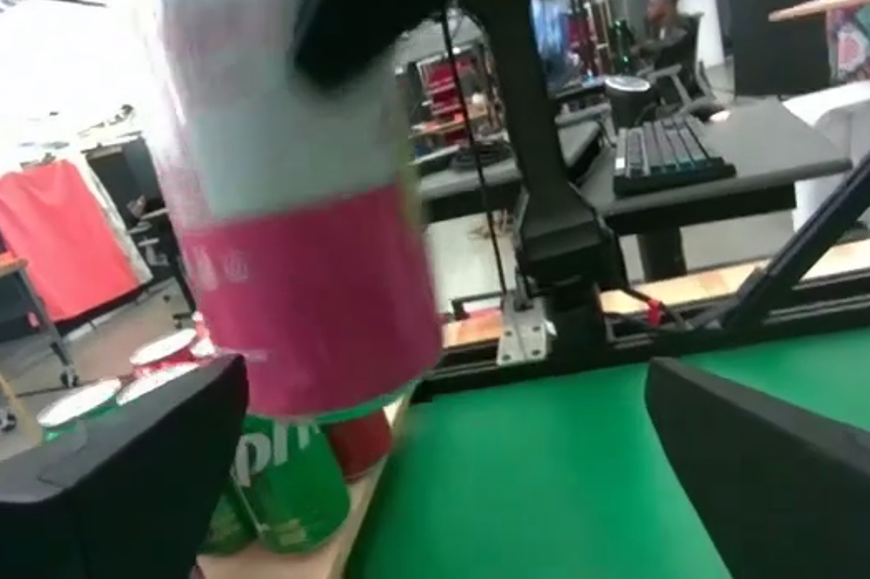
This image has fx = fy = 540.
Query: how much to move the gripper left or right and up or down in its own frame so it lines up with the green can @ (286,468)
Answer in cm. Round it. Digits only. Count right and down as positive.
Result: -8, 16
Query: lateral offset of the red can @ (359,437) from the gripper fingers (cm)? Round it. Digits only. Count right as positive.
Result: -4
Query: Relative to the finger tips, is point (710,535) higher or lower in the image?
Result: lower
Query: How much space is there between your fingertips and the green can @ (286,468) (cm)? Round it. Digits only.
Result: 24
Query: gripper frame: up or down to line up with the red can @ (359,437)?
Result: down
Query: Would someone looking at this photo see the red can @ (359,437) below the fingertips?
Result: yes
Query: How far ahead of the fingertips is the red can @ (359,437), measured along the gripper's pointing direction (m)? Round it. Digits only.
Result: 0.23
